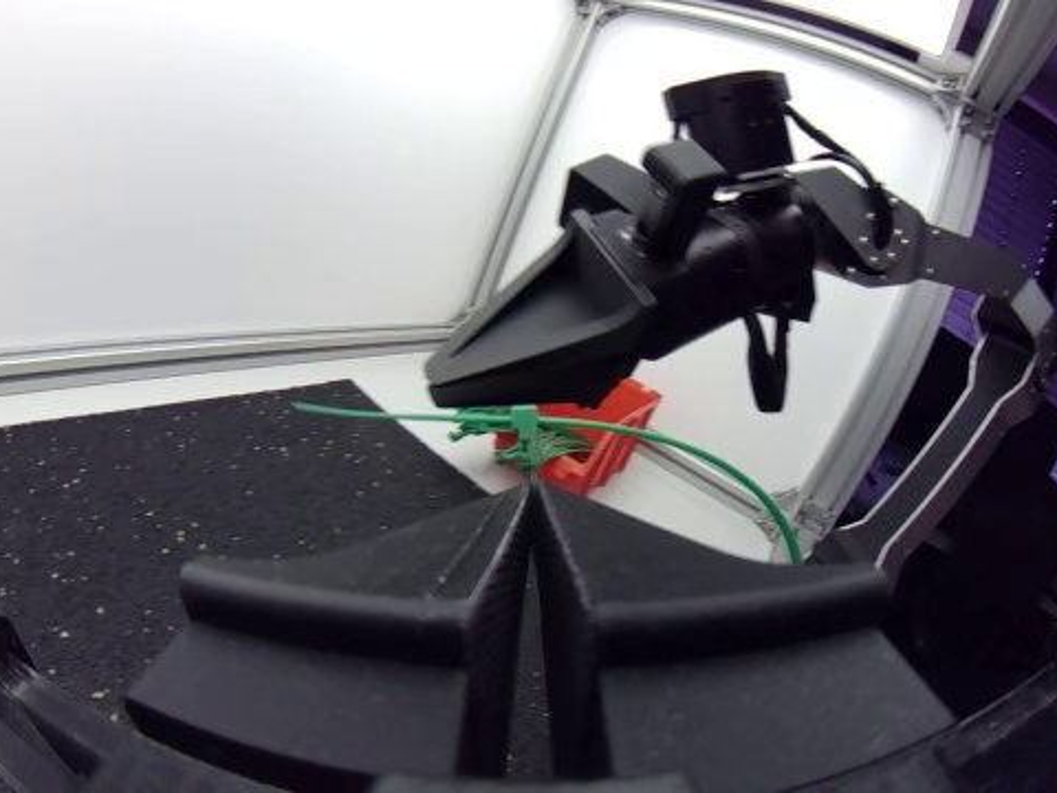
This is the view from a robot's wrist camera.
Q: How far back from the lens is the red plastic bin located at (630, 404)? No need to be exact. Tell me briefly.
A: It's 73 cm away.
